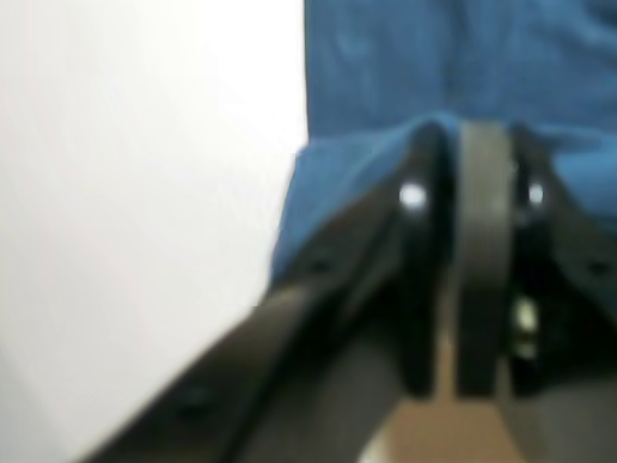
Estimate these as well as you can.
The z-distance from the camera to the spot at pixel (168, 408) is 67 millimetres.
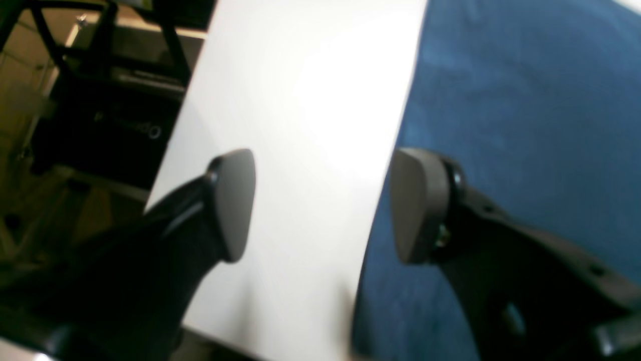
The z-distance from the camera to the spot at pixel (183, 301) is 77 millimetres.
